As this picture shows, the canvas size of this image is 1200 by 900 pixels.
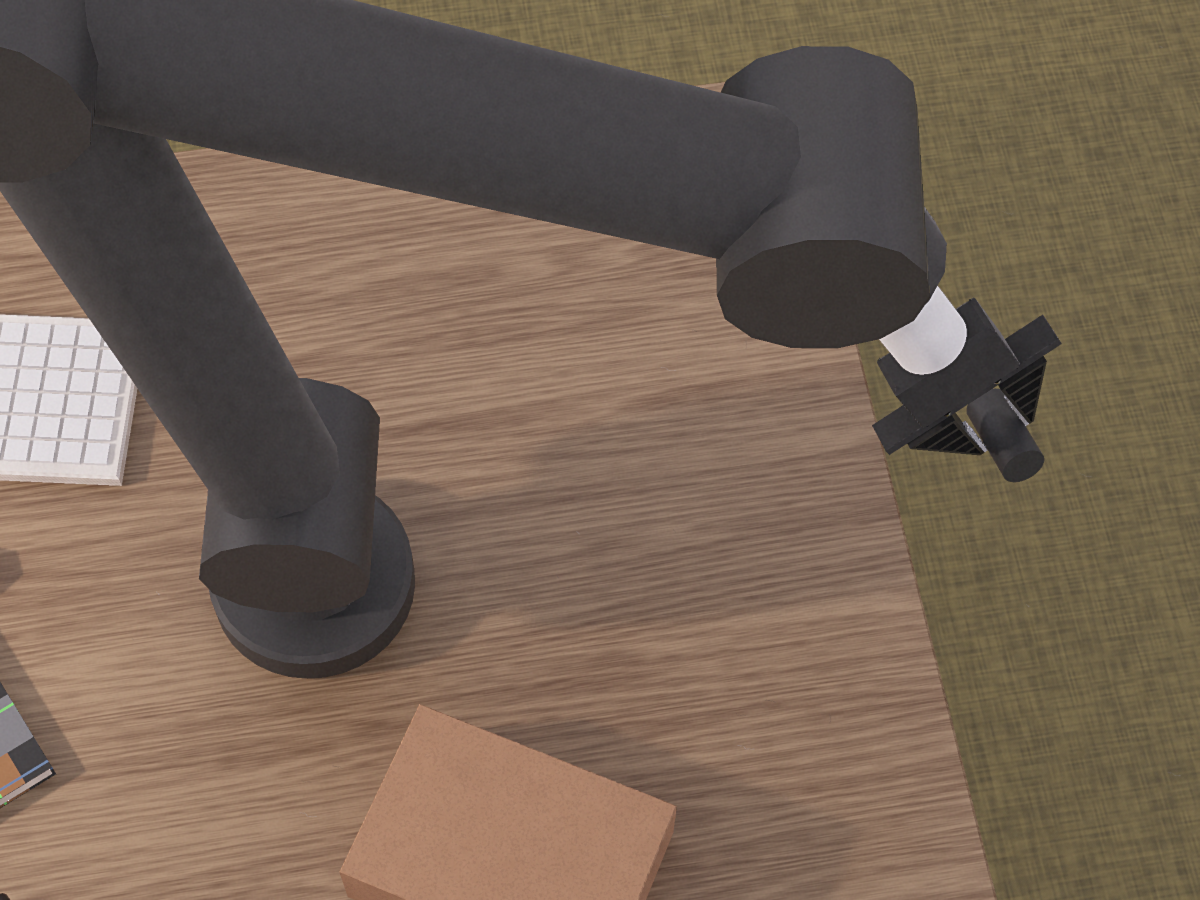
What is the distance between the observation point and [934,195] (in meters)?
2.57

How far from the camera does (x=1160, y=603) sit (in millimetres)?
2336

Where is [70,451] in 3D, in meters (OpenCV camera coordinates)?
(-0.375, 0.001, 1.539)

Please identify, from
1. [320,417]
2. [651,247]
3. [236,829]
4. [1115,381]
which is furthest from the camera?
[1115,381]

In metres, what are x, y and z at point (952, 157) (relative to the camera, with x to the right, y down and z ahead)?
(0.421, -0.349, 2.597)

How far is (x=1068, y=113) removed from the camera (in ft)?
8.62

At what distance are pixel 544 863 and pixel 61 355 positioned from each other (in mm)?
527

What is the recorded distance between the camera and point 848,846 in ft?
4.70

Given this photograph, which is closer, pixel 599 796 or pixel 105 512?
pixel 599 796

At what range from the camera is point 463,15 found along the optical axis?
2686mm

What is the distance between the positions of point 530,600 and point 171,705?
0.834 feet

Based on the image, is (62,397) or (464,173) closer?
(464,173)

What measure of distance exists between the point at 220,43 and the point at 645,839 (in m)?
0.63

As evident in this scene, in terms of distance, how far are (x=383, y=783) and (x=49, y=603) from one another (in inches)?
11.43

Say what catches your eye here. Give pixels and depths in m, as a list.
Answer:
- cylinder (1005, 436): 1.283 m

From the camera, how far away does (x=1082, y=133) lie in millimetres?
2615

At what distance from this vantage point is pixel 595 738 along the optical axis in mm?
1464

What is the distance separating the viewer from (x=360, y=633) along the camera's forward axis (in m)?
1.46
